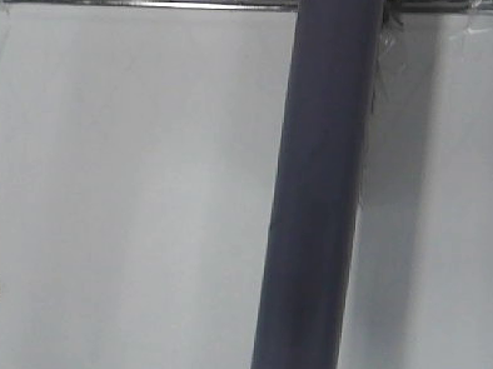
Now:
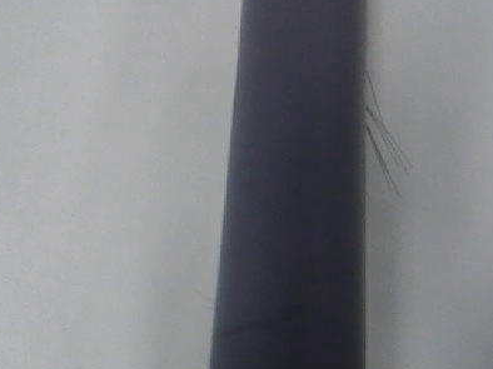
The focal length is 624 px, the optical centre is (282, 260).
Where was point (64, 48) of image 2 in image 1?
[248, 203]
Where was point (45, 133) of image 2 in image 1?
[236, 265]
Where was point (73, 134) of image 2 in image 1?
[255, 265]
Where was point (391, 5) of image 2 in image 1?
out of view
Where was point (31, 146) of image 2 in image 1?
[227, 275]
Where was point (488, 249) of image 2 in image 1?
out of view
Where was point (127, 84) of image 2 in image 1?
hidden
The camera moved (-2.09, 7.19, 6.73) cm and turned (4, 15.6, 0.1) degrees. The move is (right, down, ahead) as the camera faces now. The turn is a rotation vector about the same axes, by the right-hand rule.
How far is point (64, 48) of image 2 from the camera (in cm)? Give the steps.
Same point in image 1: (248, 203)
Lens distortion: small
Without the rotation = (248, 203) rotated by (-4, -15.6, -0.1) degrees = (71, 245)
Parallax in y = 245 - 48 = 197 px
Pixels from centre = 245 - 260 = -15 px
Depth = (focal length × move down - pixels from centre × move ahead) / parallax = (624 × 7.19 - (-15) × 6.73) / 197 = (4486.56 - (-100.95)) / 197 = 4587.51 / 197 = 23.3 cm
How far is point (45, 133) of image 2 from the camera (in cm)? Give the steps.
Same point in image 1: (236, 265)
Lens distortion: small
Without the rotation = (236, 265) rotated by (-4, -15.6, -0.1) degrees = (57, 311)
Parallax in y = 311 - 133 = 178 px
Pixels from centre = 311 - 260 = 51 px
Depth = (focal length × move down - pixels from centre × move ahead) / parallax = (624 × 7.19 - 51 × 6.73) / 178 = (4486.56 - 343.23) / 178 = 4143.33 / 178 = 23.3 cm
